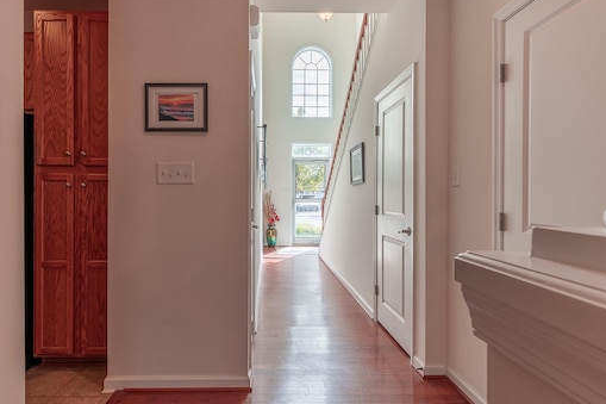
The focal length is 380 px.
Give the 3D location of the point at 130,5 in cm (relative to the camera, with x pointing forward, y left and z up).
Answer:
(216, 102, 115)

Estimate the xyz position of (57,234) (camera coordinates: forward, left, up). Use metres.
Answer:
(2.30, 1.55, -0.20)

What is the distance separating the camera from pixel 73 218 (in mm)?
2311

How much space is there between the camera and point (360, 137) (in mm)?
4182

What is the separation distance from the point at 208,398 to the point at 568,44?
2400mm

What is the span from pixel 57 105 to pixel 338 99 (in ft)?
23.7

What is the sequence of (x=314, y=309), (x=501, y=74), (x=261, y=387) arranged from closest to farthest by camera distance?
1. (x=501, y=74)
2. (x=261, y=387)
3. (x=314, y=309)

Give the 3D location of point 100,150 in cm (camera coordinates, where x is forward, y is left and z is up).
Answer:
(232, 128, 32)

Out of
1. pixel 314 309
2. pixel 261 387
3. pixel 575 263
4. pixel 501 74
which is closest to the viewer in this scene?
pixel 575 263

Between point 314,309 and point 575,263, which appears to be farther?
point 314,309

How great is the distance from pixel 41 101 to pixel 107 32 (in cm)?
60

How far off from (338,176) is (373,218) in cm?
178

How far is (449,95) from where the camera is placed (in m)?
2.45

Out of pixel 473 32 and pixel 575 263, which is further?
pixel 473 32

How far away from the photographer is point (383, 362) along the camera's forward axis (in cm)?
267

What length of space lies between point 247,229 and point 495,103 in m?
1.48

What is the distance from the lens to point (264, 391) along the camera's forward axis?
2239 mm

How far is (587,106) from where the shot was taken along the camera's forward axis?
1455mm

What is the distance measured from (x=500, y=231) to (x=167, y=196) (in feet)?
5.91

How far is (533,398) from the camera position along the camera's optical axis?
47 centimetres

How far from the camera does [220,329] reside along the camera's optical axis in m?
2.24

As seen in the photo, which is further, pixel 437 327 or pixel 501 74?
pixel 437 327

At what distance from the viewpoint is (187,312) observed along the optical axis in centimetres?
222
